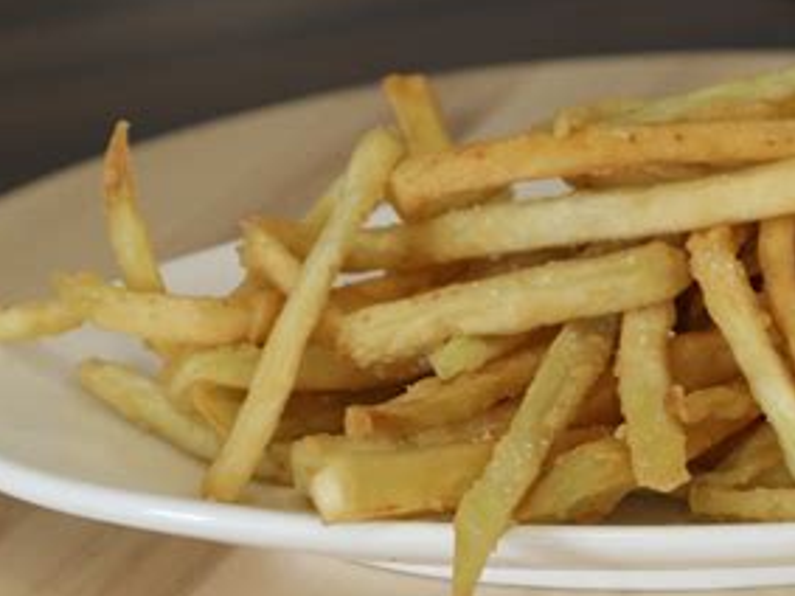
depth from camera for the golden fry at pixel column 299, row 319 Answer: 19 inches
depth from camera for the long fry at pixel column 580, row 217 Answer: 19 inches
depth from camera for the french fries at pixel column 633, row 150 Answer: 19 inches
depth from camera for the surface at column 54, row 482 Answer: 19 inches
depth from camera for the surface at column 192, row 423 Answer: 20 inches
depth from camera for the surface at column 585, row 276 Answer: 19 inches
